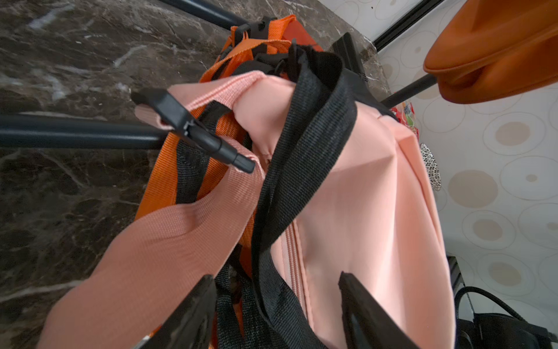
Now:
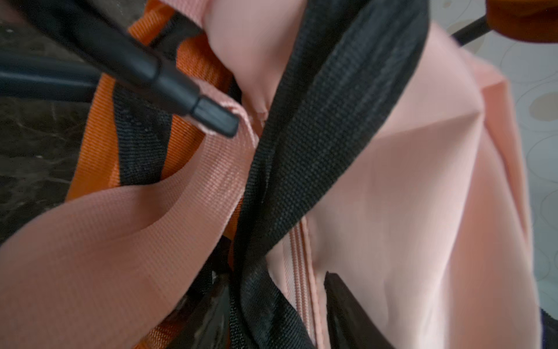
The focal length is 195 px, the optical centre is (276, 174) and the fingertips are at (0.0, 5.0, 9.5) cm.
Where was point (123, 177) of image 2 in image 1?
[177, 198]
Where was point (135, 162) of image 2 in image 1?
[185, 188]
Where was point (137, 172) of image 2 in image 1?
[185, 195]
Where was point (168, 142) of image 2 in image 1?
[204, 174]
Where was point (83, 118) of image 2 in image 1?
[141, 158]
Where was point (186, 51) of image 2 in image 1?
[221, 120]
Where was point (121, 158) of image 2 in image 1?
[178, 186]
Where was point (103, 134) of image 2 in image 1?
[164, 171]
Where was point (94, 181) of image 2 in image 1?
[156, 202]
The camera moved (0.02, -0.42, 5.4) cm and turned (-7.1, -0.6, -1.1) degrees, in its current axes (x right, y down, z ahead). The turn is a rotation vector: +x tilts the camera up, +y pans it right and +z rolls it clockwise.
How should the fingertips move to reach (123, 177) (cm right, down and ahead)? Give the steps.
In image 1: (177, 198)
Lens distortion: small
With the camera's turn undone = (177, 198) rotated by (7.1, 0.6, 1.1) degrees = (180, 172)
Shift in x = 180 - 123 = 57 px
Pixels from centre = 180 - 276 = -96 px
Depth = (focal length * move right - pixels from centre * move ahead) / shift = (195 * 0.02 - (-96) * 5.4) / 57 = (3.9 - (-518.4)) / 57 = 522.3 / 57 = 9.2 cm
Right of the camera = (x - centre x) * depth / focal length = (123 - 276) * 9.2 / 195 = -7.2 cm
Down from the camera = (y - centre y) * depth / focal length = (177 - 174) * 9.2 / 195 = 0.1 cm
From the fingertips = (right, down, depth) - fingertips = (-7.2, 0.1, 9.2) - (0.0, 5.0, 9.5) = (-7.2, -4.9, -0.3) cm
Would the fingertips close on that exact spot? no
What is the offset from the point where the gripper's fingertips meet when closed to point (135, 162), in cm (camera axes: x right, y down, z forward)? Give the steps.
In image 1: (185, 188)
Lens distortion: small
With the camera's turn undone = (185, 188) rotated by (7.1, 0.6, 1.1) degrees = (188, 162)
Shift in x = 188 - 135 = 53 px
Pixels from centre = 188 - 276 = -88 px
Depth = (focal length * move right - pixels from centre * move ahead) / shift = (195 * 0.02 - (-88) * 5.4) / 53 = (3.9 - (-475.2)) / 53 = 479.1 / 53 = 9.0 cm
Right of the camera = (x - centre x) * depth / focal length = (135 - 276) * 9.0 / 195 = -6.5 cm
Down from the camera = (y - centre y) * depth / focal length = (162 - 174) * 9.0 / 195 = -0.6 cm
From the fingertips = (right, down, depth) - fingertips = (-6.5, -0.6, 9.0) - (0.0, 5.0, 9.5) = (-6.5, -5.6, -0.5) cm
Would the fingertips close on that exact spot? no
